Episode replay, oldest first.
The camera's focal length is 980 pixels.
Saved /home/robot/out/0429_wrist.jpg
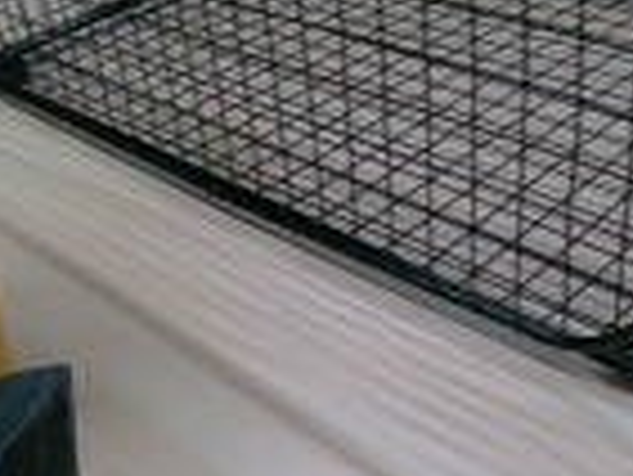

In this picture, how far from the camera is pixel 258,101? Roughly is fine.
Roughly 367 mm.
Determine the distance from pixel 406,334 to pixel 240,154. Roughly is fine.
Roughly 111 mm.
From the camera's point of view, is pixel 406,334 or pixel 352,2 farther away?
Pixel 352,2.
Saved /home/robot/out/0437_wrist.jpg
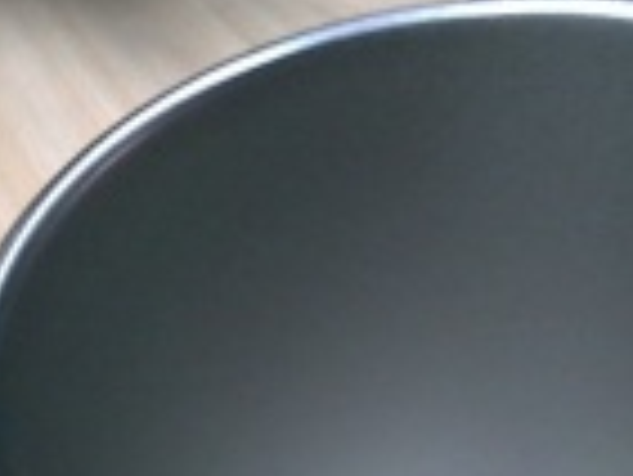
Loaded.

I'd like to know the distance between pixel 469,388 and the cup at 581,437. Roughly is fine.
Roughly 15 mm.
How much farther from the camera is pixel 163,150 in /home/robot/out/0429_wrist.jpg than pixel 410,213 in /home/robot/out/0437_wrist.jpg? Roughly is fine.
229 mm.
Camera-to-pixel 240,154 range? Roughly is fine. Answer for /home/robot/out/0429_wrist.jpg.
Roughly 334 mm.
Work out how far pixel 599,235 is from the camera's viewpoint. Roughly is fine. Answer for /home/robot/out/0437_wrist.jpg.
Roughly 98 mm.
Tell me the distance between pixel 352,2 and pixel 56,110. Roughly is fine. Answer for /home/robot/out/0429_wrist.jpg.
Roughly 146 mm.
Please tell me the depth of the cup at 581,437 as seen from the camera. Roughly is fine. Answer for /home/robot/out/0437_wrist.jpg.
Roughly 112 mm.
